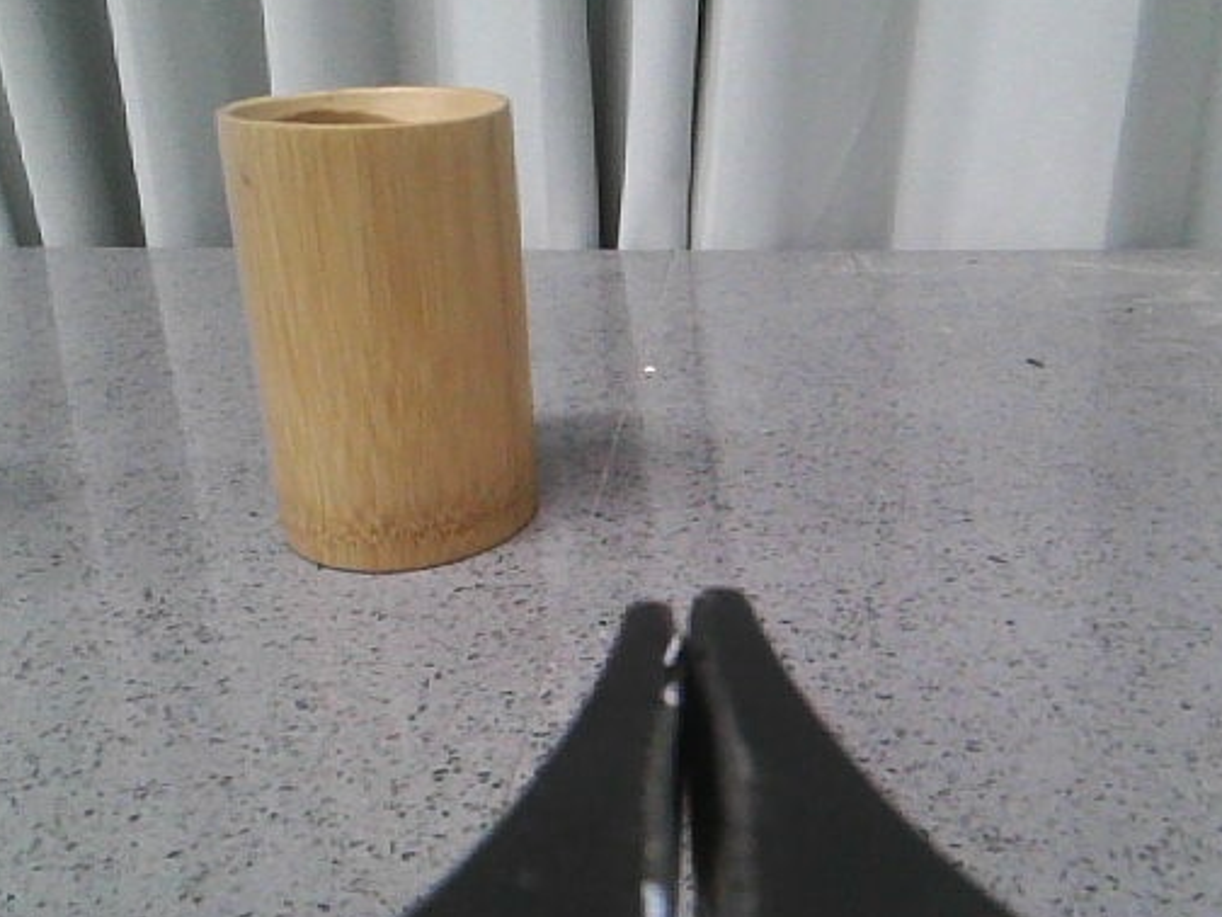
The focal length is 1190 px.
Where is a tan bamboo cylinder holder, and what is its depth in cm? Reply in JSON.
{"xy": [372, 195], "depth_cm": 30.4}
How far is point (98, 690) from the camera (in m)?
0.29
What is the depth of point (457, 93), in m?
0.36
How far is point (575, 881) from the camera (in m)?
0.07
